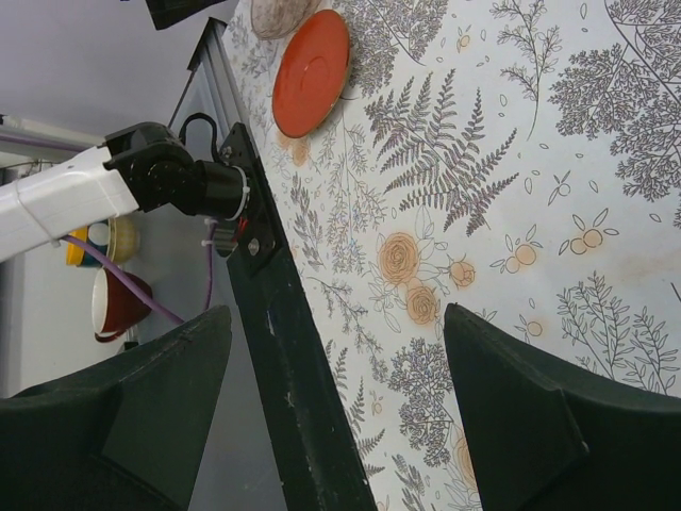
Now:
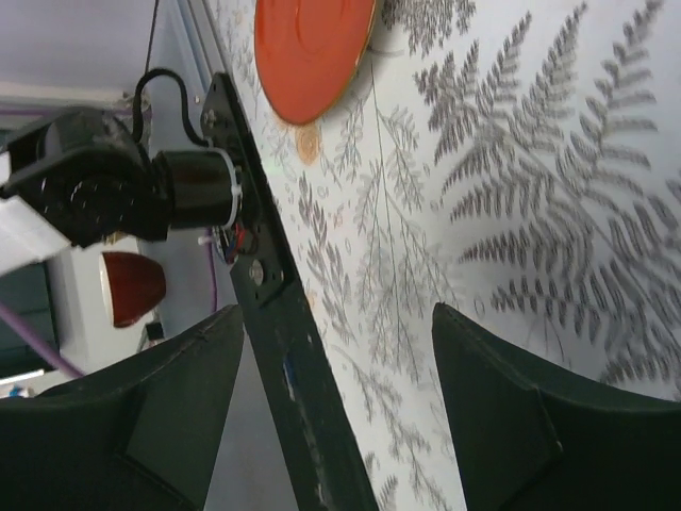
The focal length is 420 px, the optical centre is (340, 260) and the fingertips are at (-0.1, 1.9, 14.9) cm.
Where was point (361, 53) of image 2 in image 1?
[337, 95]
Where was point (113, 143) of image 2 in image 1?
[177, 143]
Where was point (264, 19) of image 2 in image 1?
[280, 85]
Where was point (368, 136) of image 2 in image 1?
[338, 142]
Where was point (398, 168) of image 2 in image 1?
[354, 154]
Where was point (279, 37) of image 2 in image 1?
[289, 94]
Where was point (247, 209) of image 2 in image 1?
[250, 206]
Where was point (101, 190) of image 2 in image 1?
[168, 169]
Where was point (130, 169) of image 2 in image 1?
[186, 161]
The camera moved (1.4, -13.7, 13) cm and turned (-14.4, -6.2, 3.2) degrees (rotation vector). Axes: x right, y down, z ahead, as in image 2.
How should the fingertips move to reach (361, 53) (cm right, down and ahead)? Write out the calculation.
Match in image 1: (337, 95)
Lens distortion: small
Corrected for the turn = (337, 95) rotated by (14.4, 6.2, -3.2) degrees = (372, -45)
Parallax in y = -45 - 53 = -98 px
Pixels from centre = -45 - 260 = -305 px
Depth = (focal length * move down - pixels from centre * move ahead) / parallax = (420 * (-13.7) - (-305) * 13) / (-98) = (-5754 - (-3965)) / (-98) = -1789 / (-98) = 18.3 cm
Right of the camera = (x - centre x) * depth / focal length = (361 - 340) * 18.3 / 420 = 0.9 cm
Down from the camera = (y - centre y) * depth / focal length = (53 - 260) * 18.3 / 420 = -9.0 cm
From the fingertips = (right, down, depth) - fingertips = (0.9, -9.0, 18.3) - (-0.1, 1.9, 14.9) = (1.0, -10.9, 3.4) cm
Would the fingertips close on that exact spot? no
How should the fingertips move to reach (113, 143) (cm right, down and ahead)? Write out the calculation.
Match in image 1: (177, 143)
Lens distortion: small
Corrected for the turn = (177, 143) rotated by (14.4, 6.2, -3.2) degrees = (204, 34)
Parallax in y = 34 - 143 = -109 px
Pixels from centre = 34 - 260 = -226 px
Depth = (focal length * move down - pixels from centre * move ahead) / parallax = (420 * (-13.7) - (-226) * 13) / (-109) = (-5754 - (-2938)) / (-109) = -2816 / (-109) = 25.8 cm
Right of the camera ~ -14.2 cm
Down from the camera ~ -7.3 cm
From the fingertips = (right, down, depth) - fingertips = (-14.2, -7.3, 25.8) - (-0.1, 1.9, 14.9) = (-14.1, -9.2, 10.9) cm
Would the fingertips close on that exact spot? no
